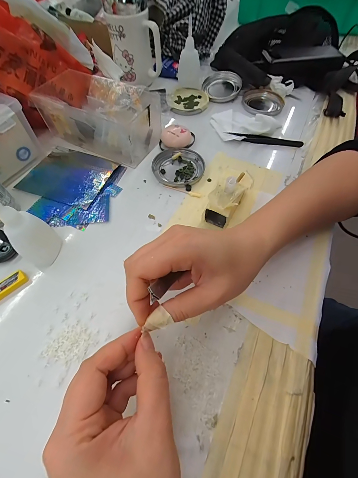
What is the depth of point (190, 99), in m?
0.435
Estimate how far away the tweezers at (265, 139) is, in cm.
38.2
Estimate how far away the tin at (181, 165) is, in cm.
35.0
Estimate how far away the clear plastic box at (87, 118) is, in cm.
36.2
